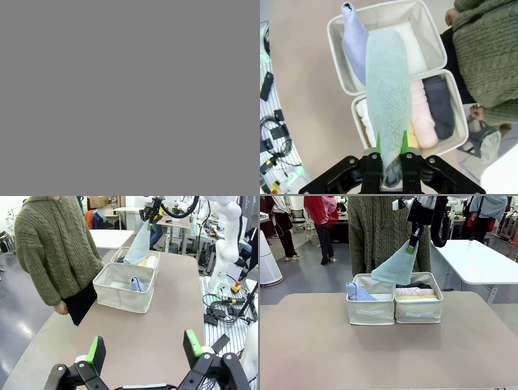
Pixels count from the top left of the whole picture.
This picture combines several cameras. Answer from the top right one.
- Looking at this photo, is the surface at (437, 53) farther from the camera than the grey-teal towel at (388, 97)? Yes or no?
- yes
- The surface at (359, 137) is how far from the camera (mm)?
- 488 millimeters
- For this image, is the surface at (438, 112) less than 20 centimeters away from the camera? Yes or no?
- no
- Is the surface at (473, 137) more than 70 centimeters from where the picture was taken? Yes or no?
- yes
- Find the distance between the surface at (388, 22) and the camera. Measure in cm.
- 43.9 centimeters
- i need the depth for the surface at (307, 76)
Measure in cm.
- 46.2 centimeters
